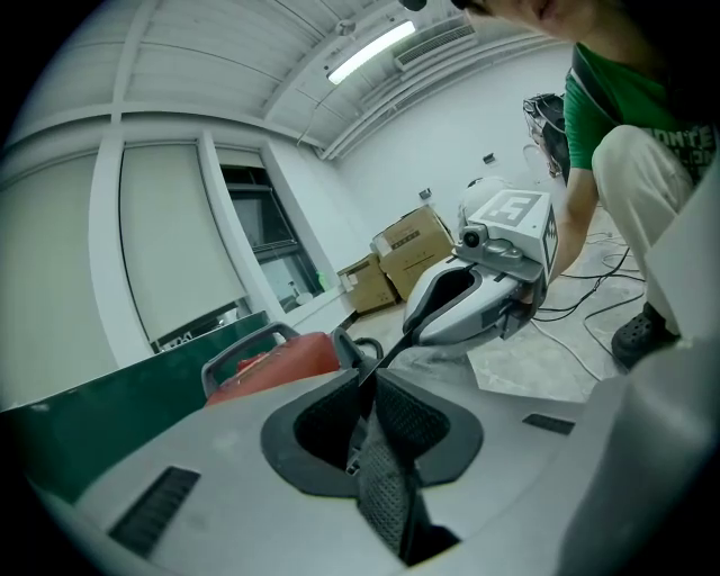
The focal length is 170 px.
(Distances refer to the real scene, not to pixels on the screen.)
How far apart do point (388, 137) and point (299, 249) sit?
2.334 metres

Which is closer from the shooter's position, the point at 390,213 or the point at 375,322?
the point at 375,322

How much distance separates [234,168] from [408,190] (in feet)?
7.889

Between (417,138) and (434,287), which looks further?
(417,138)

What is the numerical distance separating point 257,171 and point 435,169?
98.05 inches

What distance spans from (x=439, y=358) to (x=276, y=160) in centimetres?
243.9

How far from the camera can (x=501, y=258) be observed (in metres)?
0.135

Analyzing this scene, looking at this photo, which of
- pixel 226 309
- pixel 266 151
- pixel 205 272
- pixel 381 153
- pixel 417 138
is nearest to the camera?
pixel 205 272

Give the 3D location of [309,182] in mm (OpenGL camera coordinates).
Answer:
(-671, 1378, -2006)

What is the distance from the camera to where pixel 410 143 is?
7.007 ft

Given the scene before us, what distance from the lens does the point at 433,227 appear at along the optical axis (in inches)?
44.33

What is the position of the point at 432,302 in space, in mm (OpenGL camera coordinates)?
(75, -16, -168)

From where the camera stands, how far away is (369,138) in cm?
235.5

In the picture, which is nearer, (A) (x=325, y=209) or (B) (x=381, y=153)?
(A) (x=325, y=209)

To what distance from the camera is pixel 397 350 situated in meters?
0.143

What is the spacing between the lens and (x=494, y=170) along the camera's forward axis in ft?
5.774

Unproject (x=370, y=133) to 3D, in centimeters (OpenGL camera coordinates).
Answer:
(17.1, 257.5, -228.0)

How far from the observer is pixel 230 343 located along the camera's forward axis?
42.1cm

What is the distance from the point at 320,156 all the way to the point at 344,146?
451 millimetres

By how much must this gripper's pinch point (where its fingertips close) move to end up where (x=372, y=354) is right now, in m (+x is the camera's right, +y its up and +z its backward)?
(0.063, -0.341, -0.822)

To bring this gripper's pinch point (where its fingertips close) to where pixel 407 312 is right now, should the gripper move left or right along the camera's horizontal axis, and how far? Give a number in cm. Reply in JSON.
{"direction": "right", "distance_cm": 3.8}

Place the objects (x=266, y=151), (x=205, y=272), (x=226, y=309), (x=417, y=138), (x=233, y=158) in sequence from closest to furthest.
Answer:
(x=205, y=272) < (x=226, y=309) < (x=233, y=158) < (x=266, y=151) < (x=417, y=138)

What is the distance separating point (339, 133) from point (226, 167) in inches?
80.34

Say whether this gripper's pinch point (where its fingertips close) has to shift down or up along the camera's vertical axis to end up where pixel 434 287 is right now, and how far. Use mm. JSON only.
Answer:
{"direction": "up", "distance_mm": 52}

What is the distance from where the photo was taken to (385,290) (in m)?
1.518

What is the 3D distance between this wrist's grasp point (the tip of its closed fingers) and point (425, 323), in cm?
6.0

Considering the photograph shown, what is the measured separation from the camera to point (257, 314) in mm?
562
